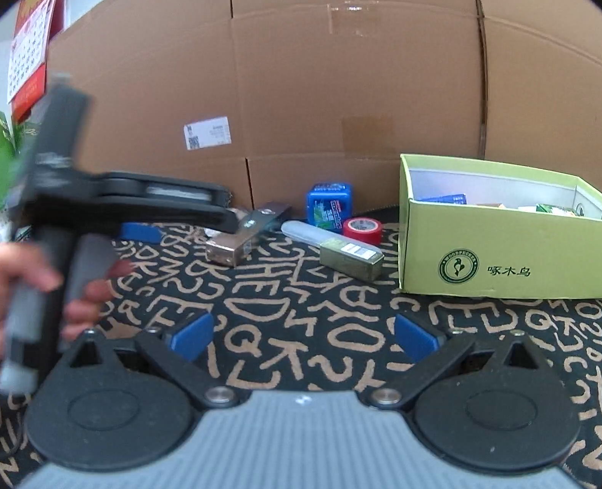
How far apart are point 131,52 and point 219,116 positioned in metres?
0.227

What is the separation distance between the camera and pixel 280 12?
28.0 centimetres

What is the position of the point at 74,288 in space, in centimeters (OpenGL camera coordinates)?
(-13.8, -2.7, -13.1)

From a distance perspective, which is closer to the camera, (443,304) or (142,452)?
(142,452)

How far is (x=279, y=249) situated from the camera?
32.8cm

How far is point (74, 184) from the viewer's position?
0.384ft

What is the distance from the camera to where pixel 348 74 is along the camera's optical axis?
0.309 meters

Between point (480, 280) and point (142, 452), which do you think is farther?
point (480, 280)

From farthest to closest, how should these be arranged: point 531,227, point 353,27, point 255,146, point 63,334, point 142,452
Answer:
point 255,146
point 353,27
point 531,227
point 63,334
point 142,452

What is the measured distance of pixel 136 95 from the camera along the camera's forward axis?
0.377m

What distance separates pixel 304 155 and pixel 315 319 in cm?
24.0

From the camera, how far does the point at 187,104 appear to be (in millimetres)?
370

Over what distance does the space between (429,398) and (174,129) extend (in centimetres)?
46.5

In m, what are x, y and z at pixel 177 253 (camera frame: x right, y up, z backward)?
(-0.154, -0.011, -0.334)

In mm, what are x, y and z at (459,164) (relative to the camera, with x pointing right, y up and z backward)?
(191, 96, -296)

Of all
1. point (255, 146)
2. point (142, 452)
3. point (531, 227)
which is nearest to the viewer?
point (142, 452)

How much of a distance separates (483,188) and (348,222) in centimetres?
17.8

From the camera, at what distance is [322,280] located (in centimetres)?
26.7

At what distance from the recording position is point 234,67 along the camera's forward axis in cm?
33.1

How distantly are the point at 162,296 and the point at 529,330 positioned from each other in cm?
33.4

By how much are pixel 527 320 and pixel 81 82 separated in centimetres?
78.7

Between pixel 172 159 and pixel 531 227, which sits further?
pixel 172 159

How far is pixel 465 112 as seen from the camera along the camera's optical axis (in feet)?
0.967
